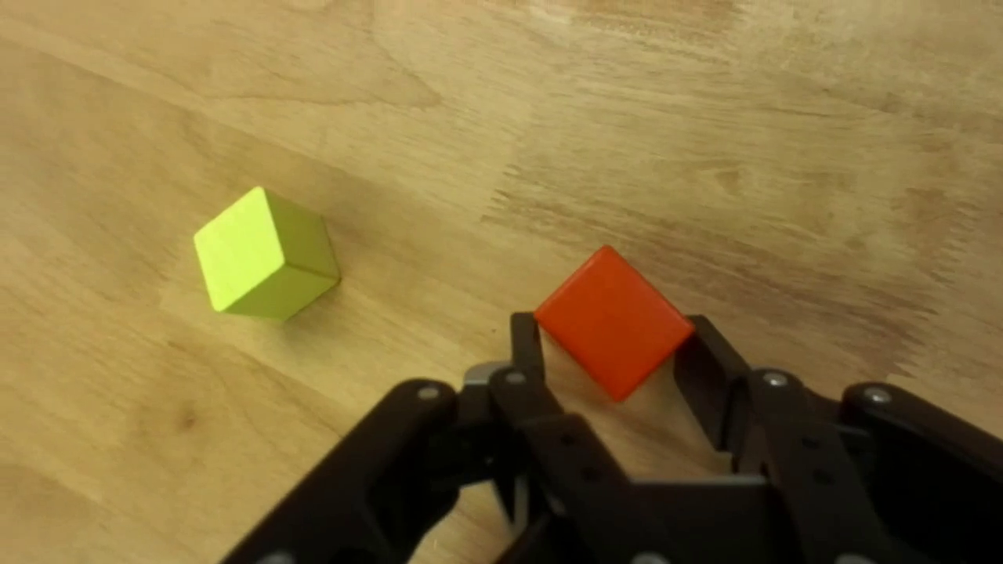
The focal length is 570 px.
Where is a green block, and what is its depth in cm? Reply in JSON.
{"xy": [262, 245], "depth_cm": 17.8}
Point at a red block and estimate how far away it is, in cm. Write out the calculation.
Position in the image: (607, 316)
Endpoints: (569, 277), (657, 366)
Apparent size = sqrt((657 - 569)^2 + (366 - 277)^2) = 125 px
True size: about 3.2 cm
Depth = focal length * true size / apparent size = 570 * 3.2 / 125 = 14.6 cm
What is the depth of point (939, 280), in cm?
16.3
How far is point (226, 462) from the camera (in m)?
0.208
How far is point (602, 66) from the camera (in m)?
0.196
